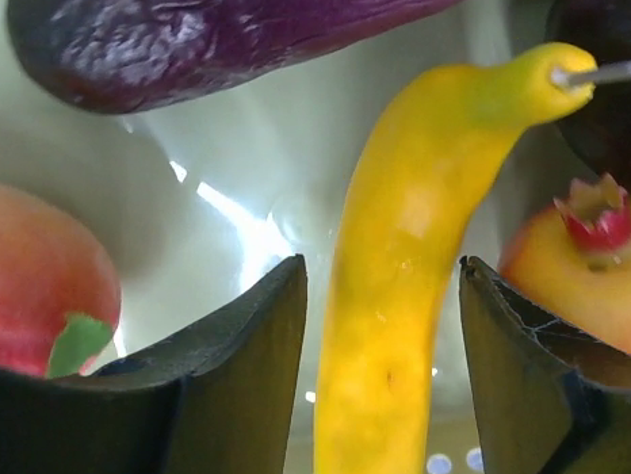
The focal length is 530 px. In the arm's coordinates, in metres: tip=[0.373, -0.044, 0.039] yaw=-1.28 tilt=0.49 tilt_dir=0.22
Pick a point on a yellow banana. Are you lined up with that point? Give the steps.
Yellow banana: pixel (409, 229)
Spot straight below the gripper: (381, 263)
Offset right in the picture ≈ 0.007 m
Offset up in the picture ≈ 0.016 m
Picture right, in the arm's axes = (cos(yaw), sin(yaw)) = (cos(-1.28), sin(-1.28)) = (0.287, -0.958)
Picture up, in the arm's axes = (-sin(yaw), cos(yaw)) = (0.958, 0.287)
Move = offset right × picture right + offset up × picture up = 0.007 × (0.287, -0.958) + 0.016 × (0.958, 0.287) = (0.017, -0.002) m
New position = tip + move = (0.373, -0.044) + (0.017, -0.002) = (0.390, -0.046) m
Length of the move = √(0.017² + (-0.002)²) = 0.017 m
Lined up (within 0.02 m)? 0.017 < 0.02, so yes
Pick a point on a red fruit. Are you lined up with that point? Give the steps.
Red fruit: pixel (16, 270)
Spot straight below the gripper: (381, 263)
Offset right in the picture ≈ -0.089 m
Offset up in the picture ≈ 0.010 m
Picture right, in the arm's axes = (cos(yaw), sin(yaw)) = (cos(-1.28), sin(-1.28)) = (0.287, -0.958)
Picture up, in the arm's axes = (-sin(yaw), cos(yaw)) = (0.958, 0.287)
Move = offset right × picture right + offset up × picture up = -0.089 × (0.287, -0.958) + 0.010 × (0.958, 0.287) = (-0.016, 0.088) m
New position = tip + move = (0.373, -0.044) + (-0.016, 0.088) = (0.357, 0.044) m
Length of the move = √((-0.016)² + 0.088²) = 0.089 m
Lined up (within 0.02 m)? 0.089 ≥ 0.02, so no
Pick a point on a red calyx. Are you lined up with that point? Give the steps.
Red calyx: pixel (600, 228)
Spot straight below the gripper: (381, 263)
Offset right in the picture ≈ 0.049 m
Offset up in the picture ≈ 0.023 m
Picture right, in the arm's axes = (cos(yaw), sin(yaw)) = (cos(-1.28), sin(-1.28)) = (0.287, -0.958)
Picture up, in the arm's axes = (-sin(yaw), cos(yaw)) = (0.958, 0.287)
Move = offset right × picture right + offset up × picture up = 0.049 × (0.287, -0.958) + 0.023 × (0.958, 0.287) = (0.036, -0.040) m
New position = tip + move = (0.373, -0.044) + (0.036, -0.040) = (0.409, -0.084) m
Length of the move = √(0.036² + (-0.040)²) = 0.054 m
Lined up (within 0.02 m)? 0.054 ≥ 0.02, so no
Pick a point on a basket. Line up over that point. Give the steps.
Basket: pixel (226, 161)
Spot straight below the gripper: (381, 263)
Offset right in the picture ≈ -0.047 m
Offset up in the picture ≈ 0.022 m
Picture right, in the arm's axes = (cos(yaw), sin(yaw)) = (cos(-1.28), sin(-1.28)) = (0.287, -0.958)
Picture up, in the arm's axes = (-sin(yaw), cos(yaw)) = (0.958, 0.287)
Move = offset right × picture right + offset up × picture up = -0.047 × (0.287, -0.958) + 0.022 × (0.958, 0.287) = (0.008, 0.051) m
New position = tip + move = (0.373, -0.044) + (0.008, 0.051) = (0.381, 0.007) m
Length of the move = √(0.008² + 0.051²) = 0.052 m
Lined up to begin with (within 0.02 m)? 0.052 ≥ 0.02, so no
